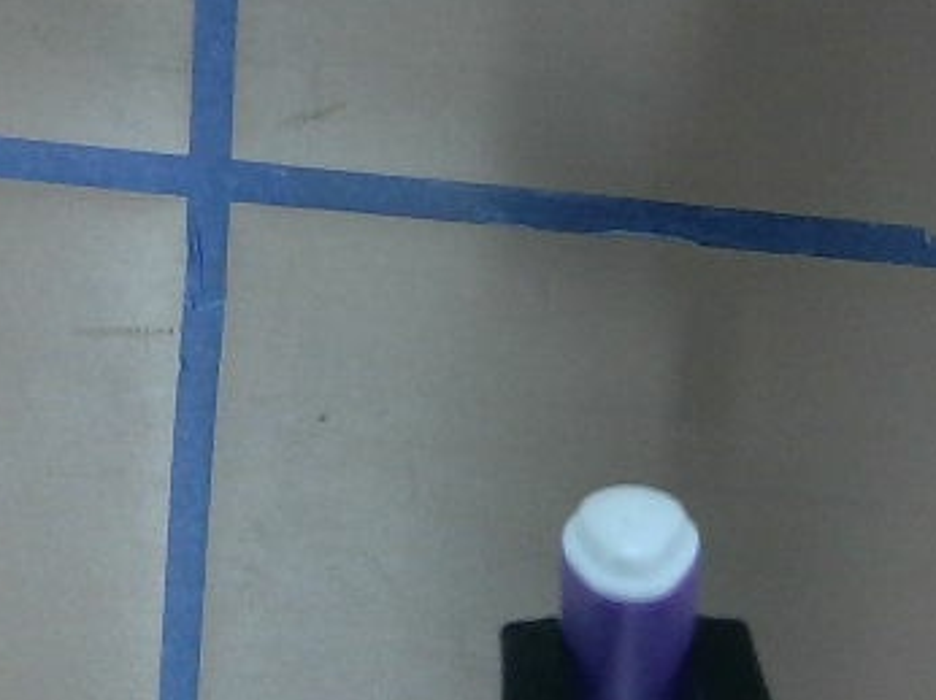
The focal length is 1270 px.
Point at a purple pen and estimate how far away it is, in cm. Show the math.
Pixel: (631, 541)
Edge pixels: (580, 689), (685, 689)
Apparent size = 685 − 580 = 105 px
Physical size ≈ 1.2 cm
Depth = focal length × physical size / apparent size = 1270 × 1.2 / 105 = 14.5 cm
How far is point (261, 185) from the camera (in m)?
0.30
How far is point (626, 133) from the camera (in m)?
0.30
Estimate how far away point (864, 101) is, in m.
0.30
